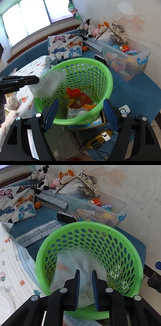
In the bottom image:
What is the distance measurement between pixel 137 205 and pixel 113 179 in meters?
0.290

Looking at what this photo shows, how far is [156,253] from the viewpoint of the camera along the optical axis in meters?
0.689

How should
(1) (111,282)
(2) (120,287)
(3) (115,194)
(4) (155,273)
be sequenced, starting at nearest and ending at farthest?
(2) (120,287) → (1) (111,282) → (3) (115,194) → (4) (155,273)

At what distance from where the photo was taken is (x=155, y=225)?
1.903 ft

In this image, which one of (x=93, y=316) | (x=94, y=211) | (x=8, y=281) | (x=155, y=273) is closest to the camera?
(x=93, y=316)

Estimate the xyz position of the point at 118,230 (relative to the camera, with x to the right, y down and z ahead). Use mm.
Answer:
(339, -142, 800)

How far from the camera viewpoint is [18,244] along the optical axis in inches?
9.95

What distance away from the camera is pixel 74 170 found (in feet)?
2.464

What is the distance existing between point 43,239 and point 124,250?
0.569 meters

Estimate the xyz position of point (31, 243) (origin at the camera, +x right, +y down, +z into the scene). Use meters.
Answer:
(-0.363, -0.017, 0.628)

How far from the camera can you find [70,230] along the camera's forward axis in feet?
0.934

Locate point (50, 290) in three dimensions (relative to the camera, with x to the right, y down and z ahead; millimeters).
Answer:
(-57, 84, 156)

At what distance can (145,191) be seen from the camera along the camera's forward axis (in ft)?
1.640

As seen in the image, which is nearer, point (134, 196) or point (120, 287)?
point (120, 287)

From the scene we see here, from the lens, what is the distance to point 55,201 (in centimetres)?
84.4

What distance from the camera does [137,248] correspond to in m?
0.679

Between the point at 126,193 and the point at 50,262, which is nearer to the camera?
the point at 50,262

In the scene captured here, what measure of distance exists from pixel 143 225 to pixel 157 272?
0.590 m

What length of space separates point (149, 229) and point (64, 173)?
103.0cm

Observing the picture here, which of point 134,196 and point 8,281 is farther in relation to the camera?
point 134,196

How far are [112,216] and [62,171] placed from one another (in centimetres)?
83.4

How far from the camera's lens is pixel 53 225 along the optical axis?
763 mm

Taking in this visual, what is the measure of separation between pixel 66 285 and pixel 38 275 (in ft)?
0.361
